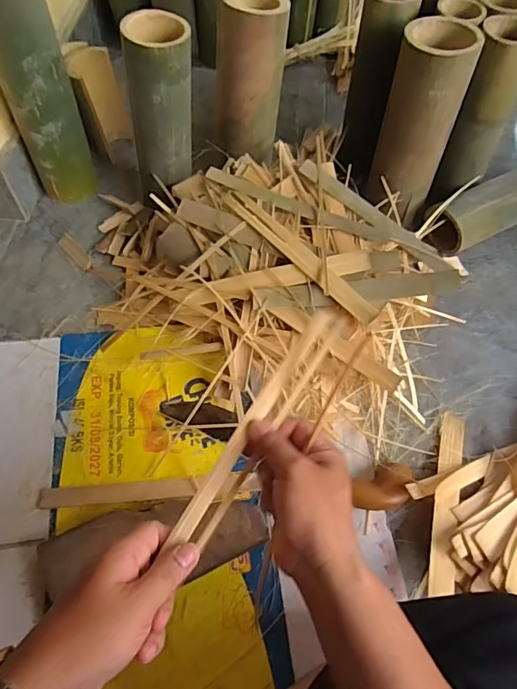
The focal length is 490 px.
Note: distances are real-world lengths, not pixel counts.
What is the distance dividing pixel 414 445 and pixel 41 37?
2.345 feet

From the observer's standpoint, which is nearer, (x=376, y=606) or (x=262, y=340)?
(x=376, y=606)

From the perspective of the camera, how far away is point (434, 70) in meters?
0.629

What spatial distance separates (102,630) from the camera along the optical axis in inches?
12.08

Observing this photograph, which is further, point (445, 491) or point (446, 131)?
point (446, 131)

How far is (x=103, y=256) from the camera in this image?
30.74 inches

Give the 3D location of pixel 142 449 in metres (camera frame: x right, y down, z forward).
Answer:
(-0.146, 0.134, 0.616)

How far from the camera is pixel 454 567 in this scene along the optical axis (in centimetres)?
52.3

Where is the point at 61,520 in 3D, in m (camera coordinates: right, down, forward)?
(-0.233, 0.210, 0.576)

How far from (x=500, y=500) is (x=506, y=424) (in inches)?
4.76

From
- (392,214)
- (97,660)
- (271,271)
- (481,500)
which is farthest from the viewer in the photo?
(392,214)

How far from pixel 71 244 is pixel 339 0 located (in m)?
0.752

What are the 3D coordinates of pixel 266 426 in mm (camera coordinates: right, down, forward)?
(7, 71, 411)

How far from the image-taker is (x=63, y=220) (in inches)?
32.26

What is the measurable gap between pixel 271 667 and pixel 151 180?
0.671m

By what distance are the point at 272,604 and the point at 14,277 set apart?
1.953 feet

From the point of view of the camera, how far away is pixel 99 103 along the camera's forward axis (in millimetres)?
852

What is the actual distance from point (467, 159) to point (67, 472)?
2.443ft

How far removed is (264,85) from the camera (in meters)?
0.713

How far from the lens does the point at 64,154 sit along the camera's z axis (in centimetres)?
77.4

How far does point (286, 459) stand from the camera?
370 millimetres

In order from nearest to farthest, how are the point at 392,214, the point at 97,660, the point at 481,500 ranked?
the point at 97,660
the point at 481,500
the point at 392,214
